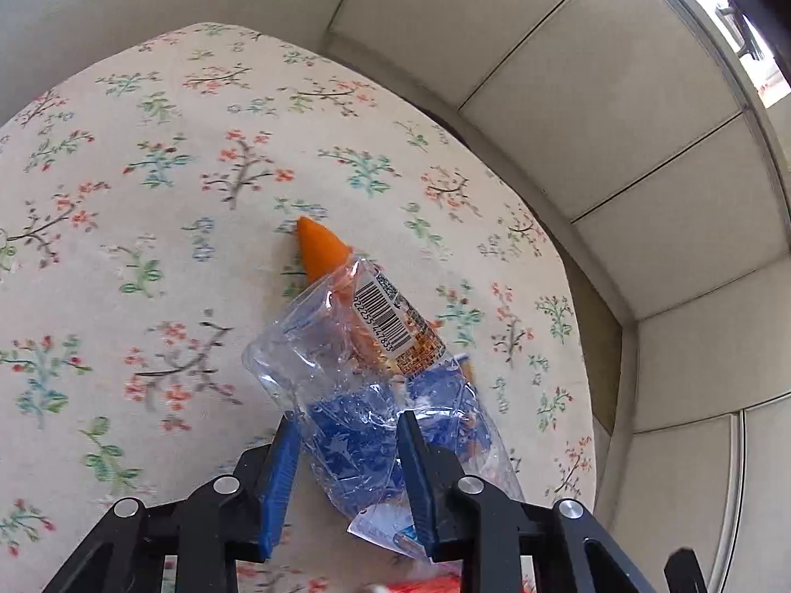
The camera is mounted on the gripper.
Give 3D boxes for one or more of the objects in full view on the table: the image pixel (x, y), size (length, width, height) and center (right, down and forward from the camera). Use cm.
orange carrot: [322, 252], [3.5, 2.1, 2.1], [-3.8, -2.5, 16.8] cm

